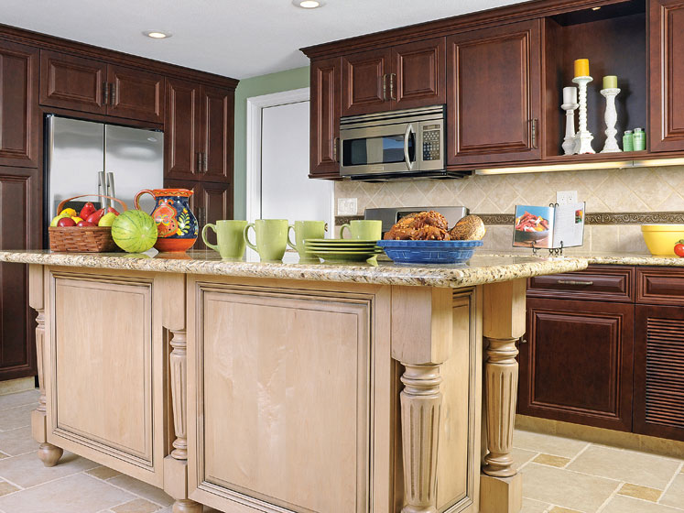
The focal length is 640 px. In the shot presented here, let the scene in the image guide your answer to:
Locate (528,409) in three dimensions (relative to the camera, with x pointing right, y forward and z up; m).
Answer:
(0.95, 3.27, -0.77)

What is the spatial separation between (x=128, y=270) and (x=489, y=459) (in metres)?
1.39

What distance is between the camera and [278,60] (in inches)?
194

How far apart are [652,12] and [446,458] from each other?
2.63 meters

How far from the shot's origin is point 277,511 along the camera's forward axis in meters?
1.91

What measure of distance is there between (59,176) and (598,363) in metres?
3.48

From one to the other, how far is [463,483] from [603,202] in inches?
92.9

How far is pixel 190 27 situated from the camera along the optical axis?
409cm

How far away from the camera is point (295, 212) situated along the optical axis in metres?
5.31

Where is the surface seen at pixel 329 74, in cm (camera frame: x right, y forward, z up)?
(-9, 441, 125)

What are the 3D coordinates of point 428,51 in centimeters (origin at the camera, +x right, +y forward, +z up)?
(54, 398, 127)

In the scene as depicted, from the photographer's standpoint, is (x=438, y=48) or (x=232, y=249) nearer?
(x=232, y=249)

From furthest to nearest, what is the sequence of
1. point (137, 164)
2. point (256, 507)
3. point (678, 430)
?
point (137, 164)
point (678, 430)
point (256, 507)

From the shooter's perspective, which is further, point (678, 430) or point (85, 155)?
point (85, 155)

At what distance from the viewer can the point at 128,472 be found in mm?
2322

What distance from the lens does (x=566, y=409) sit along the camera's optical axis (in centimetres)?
316

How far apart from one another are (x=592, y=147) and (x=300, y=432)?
275 cm

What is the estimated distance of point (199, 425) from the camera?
2.09 m

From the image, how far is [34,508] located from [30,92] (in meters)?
2.85

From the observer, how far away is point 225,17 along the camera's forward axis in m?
3.91

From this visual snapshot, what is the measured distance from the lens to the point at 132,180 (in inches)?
185

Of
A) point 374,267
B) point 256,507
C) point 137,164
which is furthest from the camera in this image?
point 137,164

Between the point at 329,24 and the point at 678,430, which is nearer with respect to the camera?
the point at 678,430
